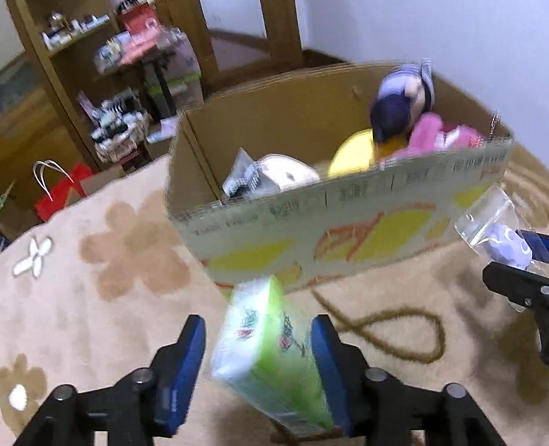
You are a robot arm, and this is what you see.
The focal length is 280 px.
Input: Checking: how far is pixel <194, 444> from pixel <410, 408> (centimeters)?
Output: 16.9 centimeters
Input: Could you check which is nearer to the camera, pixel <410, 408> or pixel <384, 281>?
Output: pixel <410, 408>
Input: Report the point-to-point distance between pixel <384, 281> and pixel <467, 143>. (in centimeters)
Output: 13.0 centimeters
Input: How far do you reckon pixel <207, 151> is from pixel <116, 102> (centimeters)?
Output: 118.6 centimeters
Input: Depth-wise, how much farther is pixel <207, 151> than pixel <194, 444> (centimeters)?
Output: 12.0 centimeters
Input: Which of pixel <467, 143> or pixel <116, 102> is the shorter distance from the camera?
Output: pixel <467, 143>
